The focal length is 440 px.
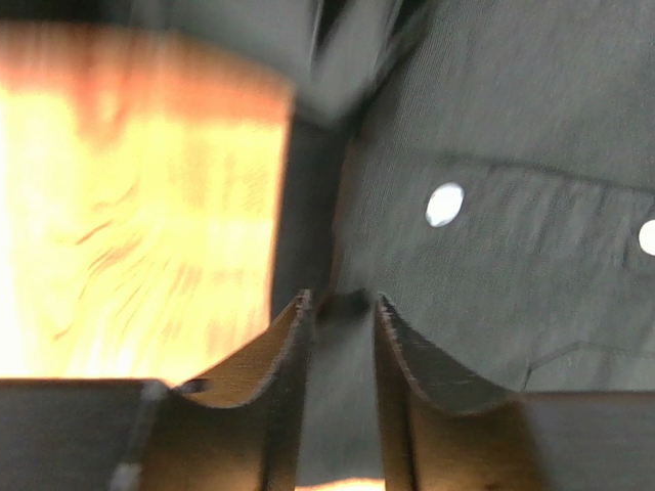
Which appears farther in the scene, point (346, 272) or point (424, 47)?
point (346, 272)

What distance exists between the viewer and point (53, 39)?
14.5 cm

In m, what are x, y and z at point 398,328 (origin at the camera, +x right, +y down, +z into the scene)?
(0.018, 0.021, 0.110)

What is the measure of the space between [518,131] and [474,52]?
0.032 metres

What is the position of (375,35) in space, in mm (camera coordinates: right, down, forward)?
(13, -56, 116)

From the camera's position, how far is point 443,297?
16.5cm

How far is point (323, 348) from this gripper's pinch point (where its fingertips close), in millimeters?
23

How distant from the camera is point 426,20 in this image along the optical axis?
12.1 centimetres

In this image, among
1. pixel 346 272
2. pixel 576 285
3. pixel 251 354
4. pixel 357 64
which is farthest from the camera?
pixel 576 285

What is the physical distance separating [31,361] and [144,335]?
0.045 meters

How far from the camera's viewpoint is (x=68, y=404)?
33mm

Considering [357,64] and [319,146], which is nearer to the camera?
[357,64]

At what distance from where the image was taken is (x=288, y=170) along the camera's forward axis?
0.562 feet

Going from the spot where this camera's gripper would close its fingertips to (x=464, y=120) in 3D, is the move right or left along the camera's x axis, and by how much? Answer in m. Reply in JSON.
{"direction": "right", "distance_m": 0.037}

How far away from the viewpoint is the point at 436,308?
0.167 meters

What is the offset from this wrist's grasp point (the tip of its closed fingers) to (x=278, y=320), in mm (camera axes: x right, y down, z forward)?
(-18, 0, -32)

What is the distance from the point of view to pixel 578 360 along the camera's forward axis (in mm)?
183

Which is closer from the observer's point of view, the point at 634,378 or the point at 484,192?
the point at 484,192

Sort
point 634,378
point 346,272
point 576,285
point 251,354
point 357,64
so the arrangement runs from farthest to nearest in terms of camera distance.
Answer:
point 634,378 > point 576,285 > point 346,272 > point 357,64 > point 251,354

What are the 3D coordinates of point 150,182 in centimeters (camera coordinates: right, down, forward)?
(-6.5, -2.3, 16.5)

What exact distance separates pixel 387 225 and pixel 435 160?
0.026 metres

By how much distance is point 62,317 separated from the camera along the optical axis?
6.94 inches

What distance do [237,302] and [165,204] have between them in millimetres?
50

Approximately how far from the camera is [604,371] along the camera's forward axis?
0.186 meters

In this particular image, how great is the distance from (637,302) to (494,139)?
0.098 m

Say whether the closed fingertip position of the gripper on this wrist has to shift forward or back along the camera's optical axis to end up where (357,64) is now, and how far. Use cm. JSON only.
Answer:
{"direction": "back", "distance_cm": 2.9}

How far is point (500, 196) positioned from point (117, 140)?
137mm
